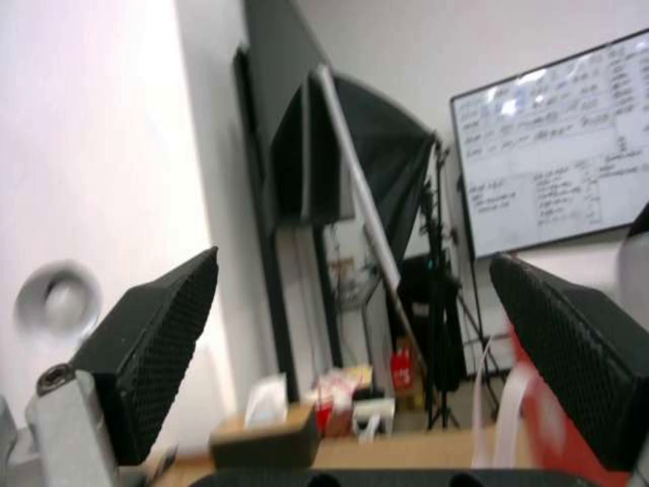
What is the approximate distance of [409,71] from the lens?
8.041ft

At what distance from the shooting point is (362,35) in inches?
98.34

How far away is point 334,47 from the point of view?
2517mm

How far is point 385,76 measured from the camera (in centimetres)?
246.8

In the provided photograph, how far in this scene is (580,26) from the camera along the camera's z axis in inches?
92.18

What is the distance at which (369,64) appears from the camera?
2.485m
